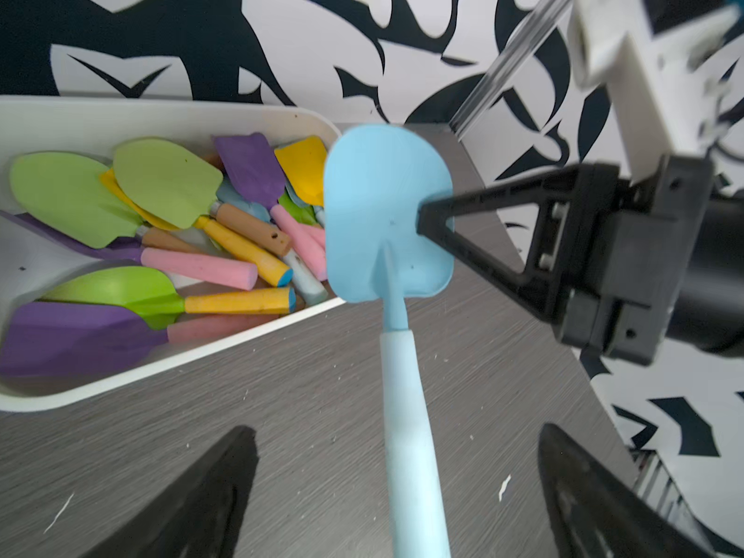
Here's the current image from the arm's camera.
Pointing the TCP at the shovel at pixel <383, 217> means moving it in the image up.
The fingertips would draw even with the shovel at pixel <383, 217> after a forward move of 91 mm.
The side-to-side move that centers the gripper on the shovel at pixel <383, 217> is 3 mm to the left.
